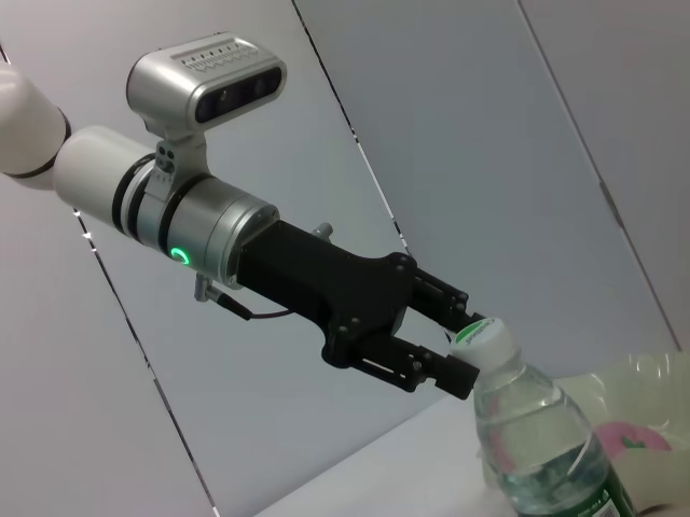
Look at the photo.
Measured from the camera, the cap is 37.4cm away.
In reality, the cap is 3.1cm wide.
